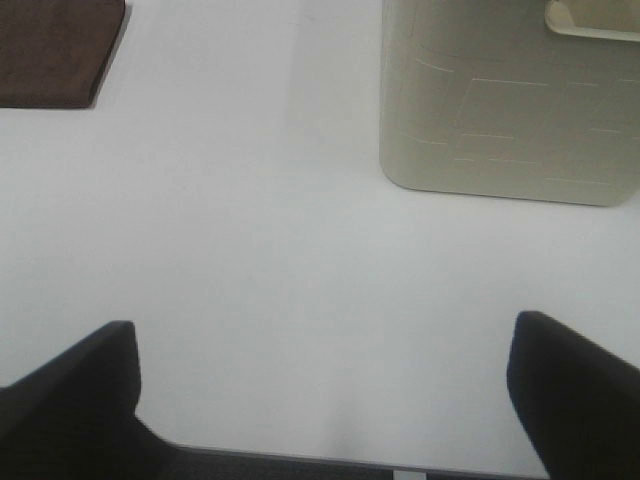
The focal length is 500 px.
Locate the towel and estimate the distance from the camera (centimeters). Format: JSON
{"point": [56, 50], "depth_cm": 49.8}
Looking at this photo, what's the depth of the basket at column 499, row 109 in centimeters? Format: JSON
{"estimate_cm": 32.8}
Which has more distance from the camera: pixel column 439, row 311 or pixel column 379, row 162? Format: JSON
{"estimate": "pixel column 379, row 162"}
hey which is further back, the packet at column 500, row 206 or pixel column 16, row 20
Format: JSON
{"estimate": null}
I need the actual distance from pixel column 118, row 51 to pixel column 397, row 455, not the on-screen one. (in centimeters) Format: JSON
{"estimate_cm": 45.4}
